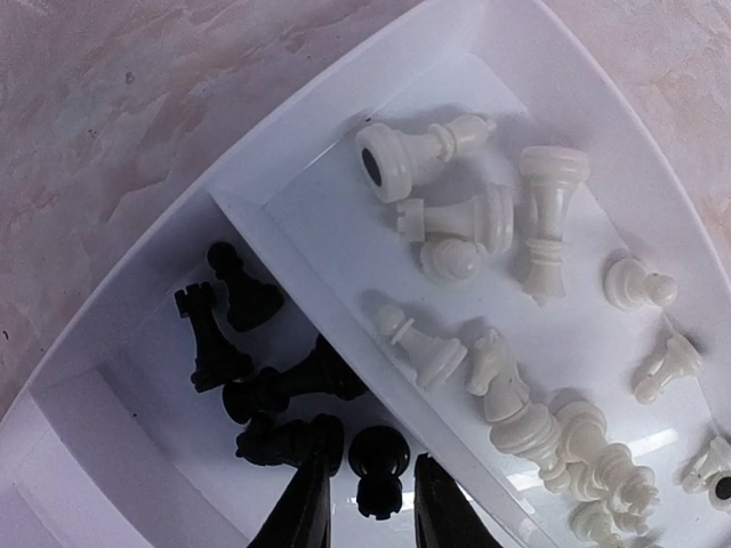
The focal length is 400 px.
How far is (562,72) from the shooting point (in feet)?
0.255

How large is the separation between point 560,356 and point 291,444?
0.263 feet

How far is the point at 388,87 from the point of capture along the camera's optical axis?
98 mm

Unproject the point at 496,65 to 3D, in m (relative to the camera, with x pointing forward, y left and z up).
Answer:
(0.101, -0.037, 0.060)

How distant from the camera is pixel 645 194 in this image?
0.267 feet

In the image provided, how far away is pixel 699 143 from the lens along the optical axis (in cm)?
10.4

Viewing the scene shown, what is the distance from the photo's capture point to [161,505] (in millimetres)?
98

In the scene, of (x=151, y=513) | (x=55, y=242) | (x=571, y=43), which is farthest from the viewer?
(x=55, y=242)

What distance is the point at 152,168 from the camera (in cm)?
11.0

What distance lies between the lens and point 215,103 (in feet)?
0.356

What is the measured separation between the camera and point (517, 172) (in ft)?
0.346

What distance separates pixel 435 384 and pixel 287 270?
4.8 centimetres

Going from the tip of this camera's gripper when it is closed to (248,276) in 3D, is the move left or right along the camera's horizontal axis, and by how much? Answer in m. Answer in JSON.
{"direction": "left", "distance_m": 0.032}

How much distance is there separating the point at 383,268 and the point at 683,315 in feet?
0.308

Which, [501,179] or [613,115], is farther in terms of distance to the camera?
[501,179]

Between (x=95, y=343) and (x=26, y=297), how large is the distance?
0.188 ft

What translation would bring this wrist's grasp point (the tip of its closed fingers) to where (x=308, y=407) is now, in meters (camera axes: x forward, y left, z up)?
(0.017, 0.018, 0.013)

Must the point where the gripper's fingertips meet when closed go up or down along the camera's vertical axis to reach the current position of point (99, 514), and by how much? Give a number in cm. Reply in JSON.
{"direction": "down", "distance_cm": 4.6}

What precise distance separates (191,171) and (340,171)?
0.045 m

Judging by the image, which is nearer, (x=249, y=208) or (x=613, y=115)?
(x=613, y=115)

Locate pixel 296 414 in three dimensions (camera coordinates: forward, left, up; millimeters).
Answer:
(111, 20, -41)

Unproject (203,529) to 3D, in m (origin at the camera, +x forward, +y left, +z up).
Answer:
(0.105, 0.053, -0.082)

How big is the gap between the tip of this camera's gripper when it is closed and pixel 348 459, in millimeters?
17

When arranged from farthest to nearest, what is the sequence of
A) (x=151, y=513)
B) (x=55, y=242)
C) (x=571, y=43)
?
1. (x=55, y=242)
2. (x=151, y=513)
3. (x=571, y=43)

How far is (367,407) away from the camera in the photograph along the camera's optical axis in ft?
0.362

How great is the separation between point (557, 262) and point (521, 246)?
0.012m
